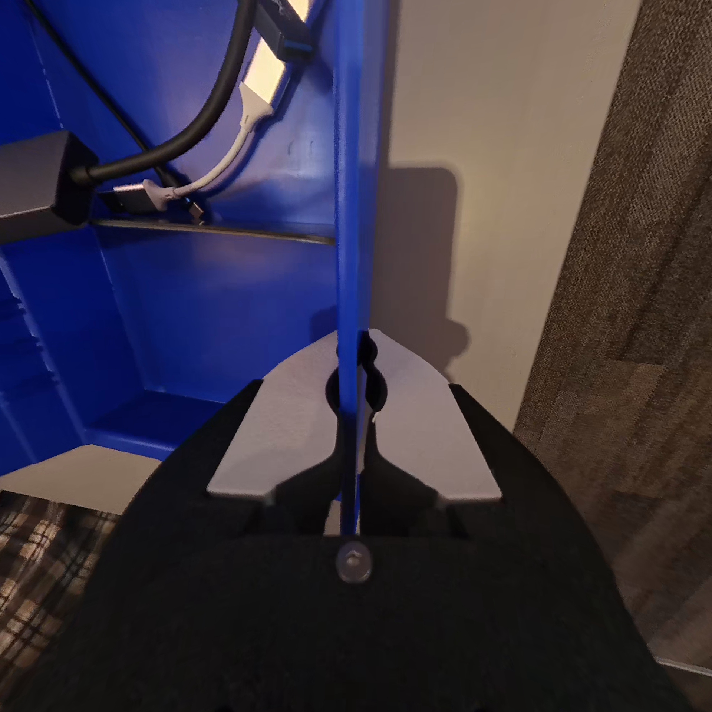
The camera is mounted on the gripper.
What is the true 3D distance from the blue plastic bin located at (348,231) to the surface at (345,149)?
1.7 centimetres
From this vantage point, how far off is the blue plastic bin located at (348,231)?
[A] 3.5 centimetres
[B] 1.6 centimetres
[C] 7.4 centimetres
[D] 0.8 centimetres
[C] 7.4 centimetres
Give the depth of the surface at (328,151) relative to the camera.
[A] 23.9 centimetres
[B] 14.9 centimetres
[B] 14.9 centimetres
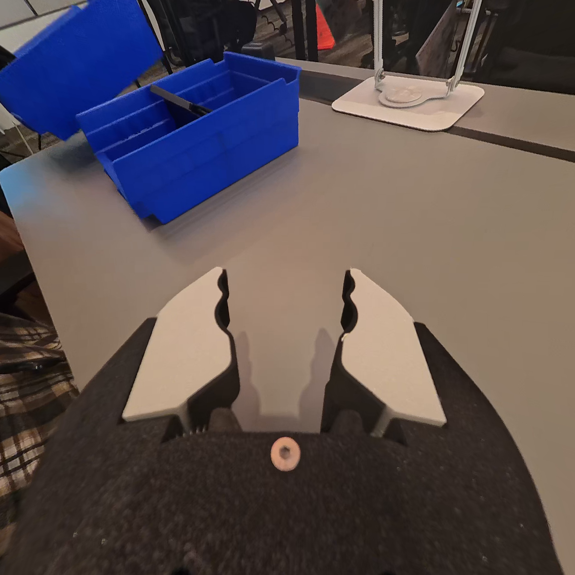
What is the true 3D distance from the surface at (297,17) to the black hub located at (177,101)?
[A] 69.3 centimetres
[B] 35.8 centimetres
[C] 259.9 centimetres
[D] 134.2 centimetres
[C] 259.9 centimetres
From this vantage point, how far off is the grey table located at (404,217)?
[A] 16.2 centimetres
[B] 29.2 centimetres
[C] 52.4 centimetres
[B] 29.2 centimetres
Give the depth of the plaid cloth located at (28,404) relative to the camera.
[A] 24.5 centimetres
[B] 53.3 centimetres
[A] 24.5 centimetres
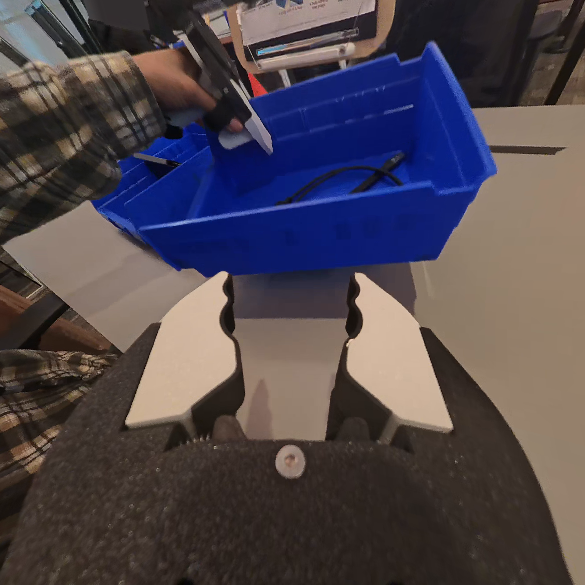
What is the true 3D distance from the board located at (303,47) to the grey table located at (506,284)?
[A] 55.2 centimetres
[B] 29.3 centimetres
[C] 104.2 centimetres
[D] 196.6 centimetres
[A] 55.2 centimetres
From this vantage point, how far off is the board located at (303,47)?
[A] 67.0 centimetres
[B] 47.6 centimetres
[B] 47.6 centimetres
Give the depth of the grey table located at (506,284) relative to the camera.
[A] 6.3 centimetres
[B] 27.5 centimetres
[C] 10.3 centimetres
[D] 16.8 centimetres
[B] 27.5 centimetres
